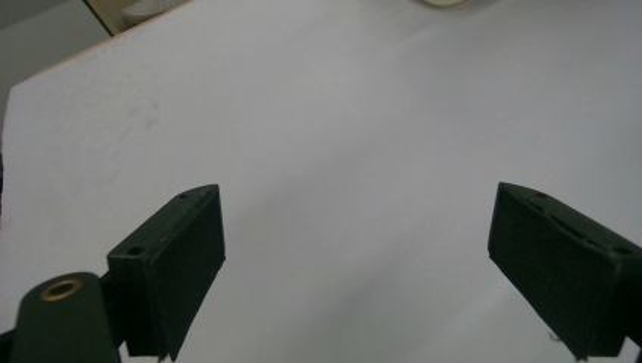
Camera-to-surface at 289,14 range? A rough figure will do.
0.32 metres
Camera-to-surface at 34,170 range? A rough figure will do.
0.26 metres
Camera-to-surface at 159,215 range? A rough figure will do.
0.08 metres
Camera-to-surface at 35,117 range? A rough figure will do.
0.30 metres
Camera-to-surface at 573,204 range? A rough figure will do.
0.16 metres
Camera-to-surface at 420,238 range? A rough figure will do.
0.16 metres
Estimate the camera's range to the surface at 338,35. A rough figure will do.
0.28 metres
distance the surface at 34,170 and the surface at 289,14
A rough figure will do.
0.26 metres
